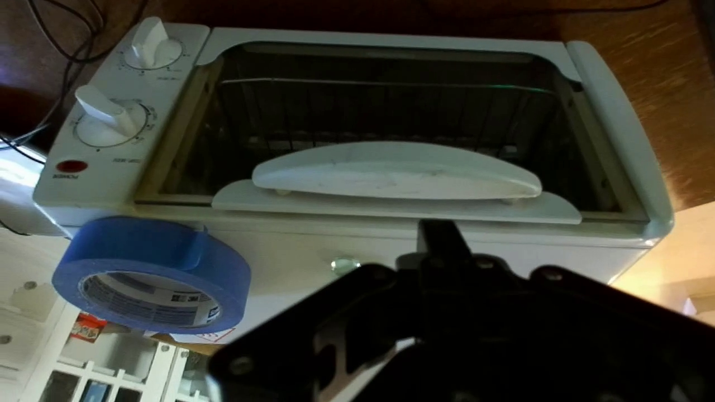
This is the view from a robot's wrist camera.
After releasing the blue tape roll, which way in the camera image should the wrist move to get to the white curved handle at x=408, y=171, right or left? right
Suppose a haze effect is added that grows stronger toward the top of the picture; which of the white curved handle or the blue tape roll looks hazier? the white curved handle
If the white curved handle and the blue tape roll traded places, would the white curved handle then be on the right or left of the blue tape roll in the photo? left
